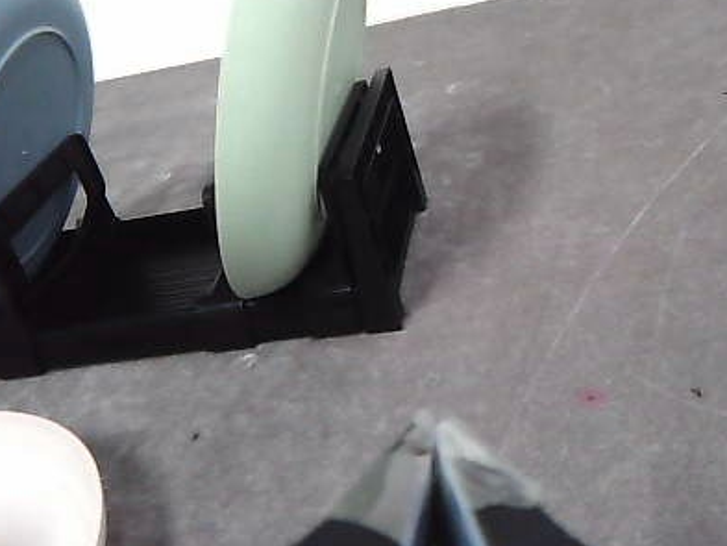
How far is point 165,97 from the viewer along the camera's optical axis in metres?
0.739

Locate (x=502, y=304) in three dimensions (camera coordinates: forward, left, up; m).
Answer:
(0.361, -0.061, -0.014)

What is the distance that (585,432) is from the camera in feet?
0.938

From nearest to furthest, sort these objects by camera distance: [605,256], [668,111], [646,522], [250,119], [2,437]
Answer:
[646,522]
[250,119]
[2,437]
[605,256]
[668,111]

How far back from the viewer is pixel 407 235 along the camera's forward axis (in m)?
0.424

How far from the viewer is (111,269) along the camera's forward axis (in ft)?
1.574

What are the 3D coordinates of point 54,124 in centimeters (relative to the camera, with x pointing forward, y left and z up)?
(44.3, 15.6, 7.5)

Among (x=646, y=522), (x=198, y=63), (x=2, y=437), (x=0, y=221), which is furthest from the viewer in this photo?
(x=198, y=63)

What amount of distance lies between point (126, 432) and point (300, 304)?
0.090 meters

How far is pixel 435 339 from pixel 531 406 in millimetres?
63

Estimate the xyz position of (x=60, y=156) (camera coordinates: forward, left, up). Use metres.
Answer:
(0.447, 0.155, 0.060)

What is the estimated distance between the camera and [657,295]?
13.23 inches

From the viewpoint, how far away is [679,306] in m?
0.326

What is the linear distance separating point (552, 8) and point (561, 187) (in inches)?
11.75

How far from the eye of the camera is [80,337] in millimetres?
406

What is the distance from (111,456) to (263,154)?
14.7 cm

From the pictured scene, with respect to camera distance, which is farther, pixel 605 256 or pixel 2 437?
pixel 605 256

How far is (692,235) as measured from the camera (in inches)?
14.25

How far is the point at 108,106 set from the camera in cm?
76.0

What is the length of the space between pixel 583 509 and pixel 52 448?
0.651 ft

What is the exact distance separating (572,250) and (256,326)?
149mm

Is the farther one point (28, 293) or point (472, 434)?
point (28, 293)

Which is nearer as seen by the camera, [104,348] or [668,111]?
[104,348]
